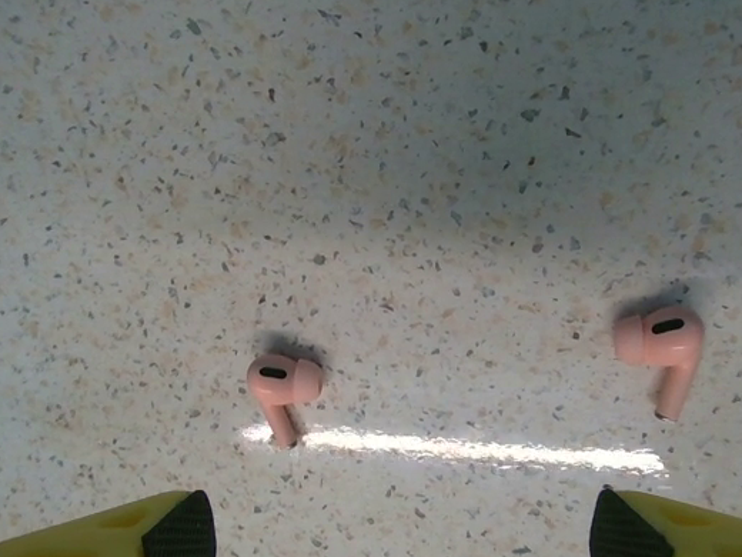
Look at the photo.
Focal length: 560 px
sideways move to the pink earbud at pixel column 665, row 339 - 0.066 m right.
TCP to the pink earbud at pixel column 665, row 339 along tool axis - 0.053 m.
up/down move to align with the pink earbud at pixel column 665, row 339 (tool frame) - 0.005 m up.
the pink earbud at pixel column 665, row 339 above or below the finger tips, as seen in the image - Above.
